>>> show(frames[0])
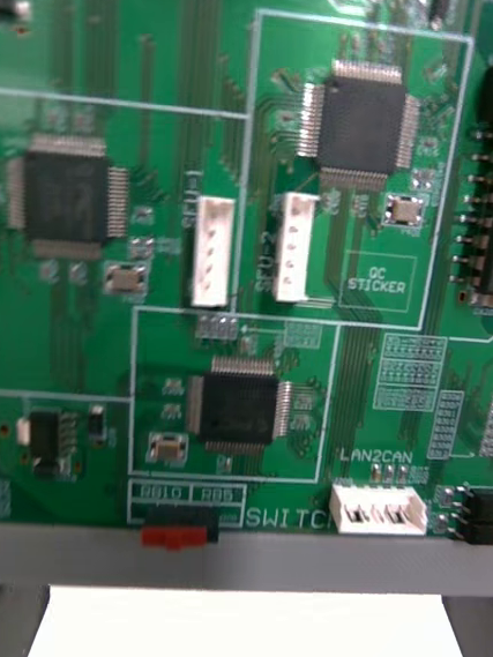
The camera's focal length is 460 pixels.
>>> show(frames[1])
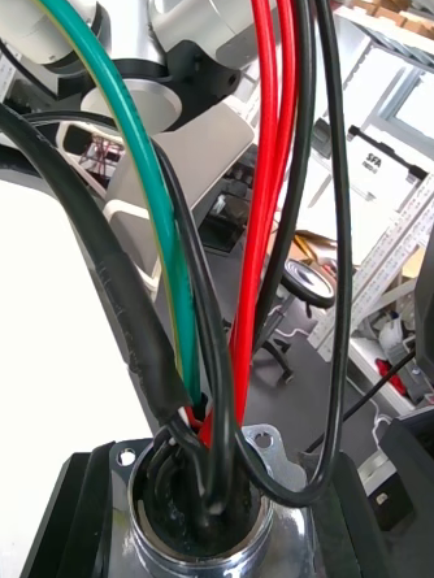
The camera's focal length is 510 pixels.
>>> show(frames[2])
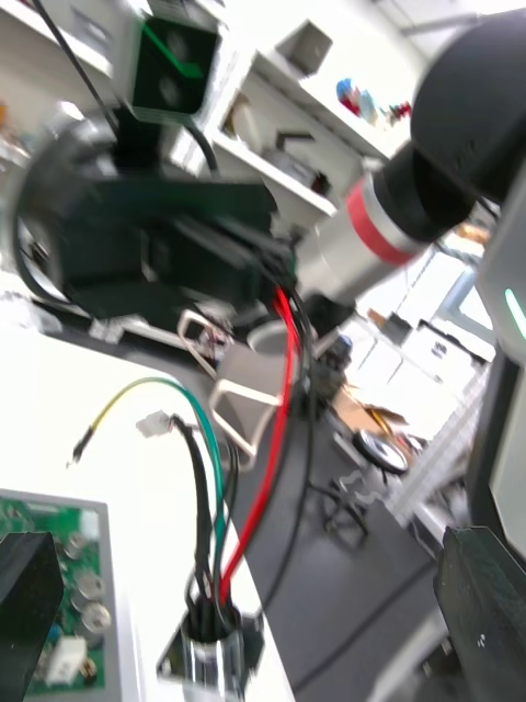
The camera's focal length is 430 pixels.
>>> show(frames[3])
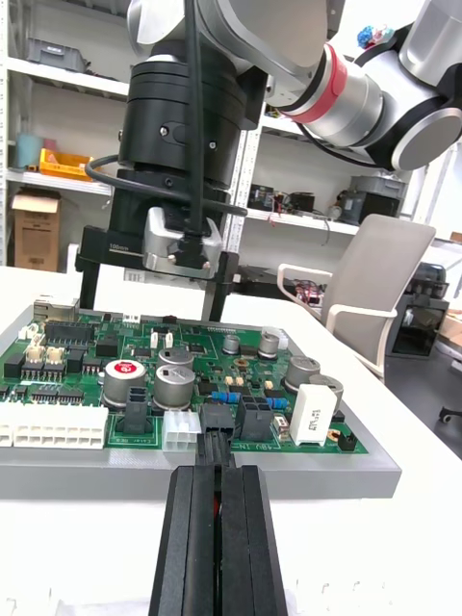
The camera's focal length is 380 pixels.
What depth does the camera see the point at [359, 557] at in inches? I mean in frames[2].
Roughly 87.0 inches.

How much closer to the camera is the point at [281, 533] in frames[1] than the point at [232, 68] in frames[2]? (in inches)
75.9 inches.

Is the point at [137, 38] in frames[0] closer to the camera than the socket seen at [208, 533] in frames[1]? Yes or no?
Yes.

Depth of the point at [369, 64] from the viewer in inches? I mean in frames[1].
Roughly 136.4 inches.

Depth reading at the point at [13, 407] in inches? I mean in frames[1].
Roughly 21.0 inches.

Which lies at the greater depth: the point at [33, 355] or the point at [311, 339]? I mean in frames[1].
The point at [311, 339].

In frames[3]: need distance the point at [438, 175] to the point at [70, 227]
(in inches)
Roughly 103.5 inches.

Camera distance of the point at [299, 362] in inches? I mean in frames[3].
Roughly 9.0 inches.

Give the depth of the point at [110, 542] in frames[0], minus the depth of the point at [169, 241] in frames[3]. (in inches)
-5.4 inches.

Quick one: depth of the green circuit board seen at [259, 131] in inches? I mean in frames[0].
Roughly 2.1 inches.

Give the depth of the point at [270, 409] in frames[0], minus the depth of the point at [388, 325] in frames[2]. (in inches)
-127.4 inches.

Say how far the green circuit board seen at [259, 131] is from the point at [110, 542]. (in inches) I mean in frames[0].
Roughly 2.3 inches.

